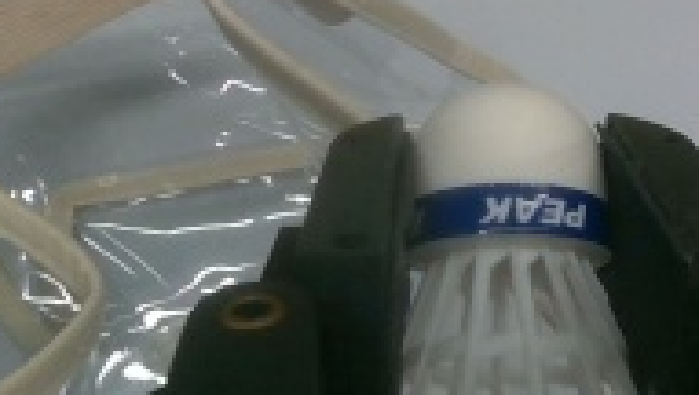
* **depth of the spot at pixel (411, 170):** 11.2 centimeters
* **the spot at pixel (247, 74)/the spot at pixel (667, 371) farther from lens:** the spot at pixel (247, 74)
* **estimated 3D distance, the spot at pixel (667, 371) to the spot at pixel (612, 279):** 1.6 centimeters
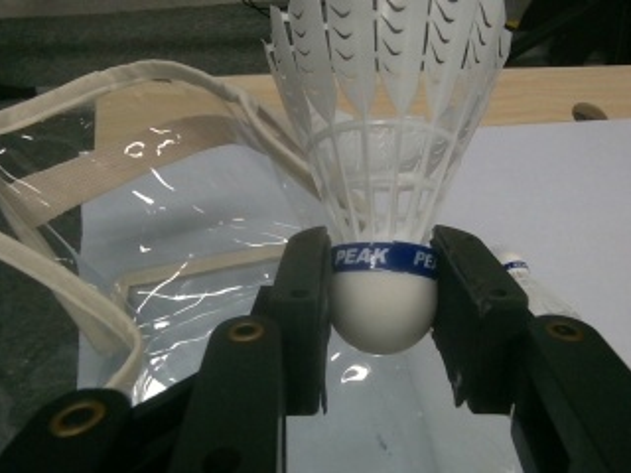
* **depth of the spot at pixel (208, 178):** 36.4 centimeters
* **the spot at pixel (379, 371)/the spot at pixel (472, 345) farther from lens:** the spot at pixel (379, 371)
* **estimated 3D distance, the spot at pixel (208, 178) to the spot at pixel (472, 345):** 32.1 centimeters
